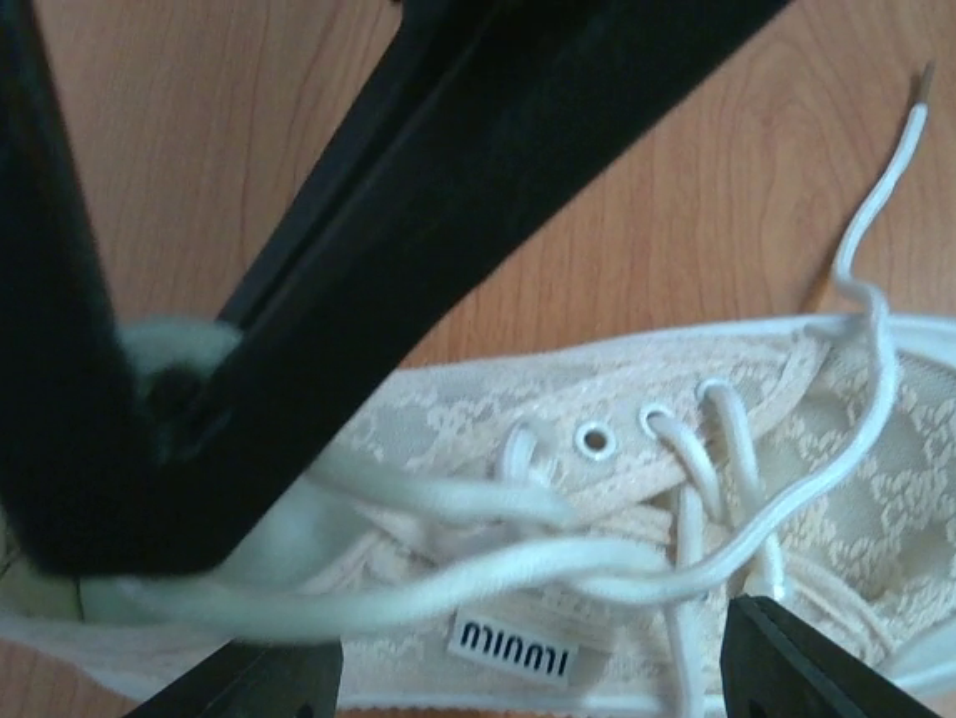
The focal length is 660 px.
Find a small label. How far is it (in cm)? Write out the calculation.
Pixel: (521, 652)
Endpoints: (453, 631), (572, 668)
Size in the image = sqrt((572 - 453)^2 + (668 - 631)^2) = 125 px
Actual size: about 2.5 cm
Depth = focal length * actual size / size in the image = 660 * 2.5 / 125 = 13.2 cm
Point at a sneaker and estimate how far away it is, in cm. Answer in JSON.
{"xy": [609, 541], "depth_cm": 11.8}
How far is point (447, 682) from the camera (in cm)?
13.0
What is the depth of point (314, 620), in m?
0.079
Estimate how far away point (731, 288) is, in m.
0.208
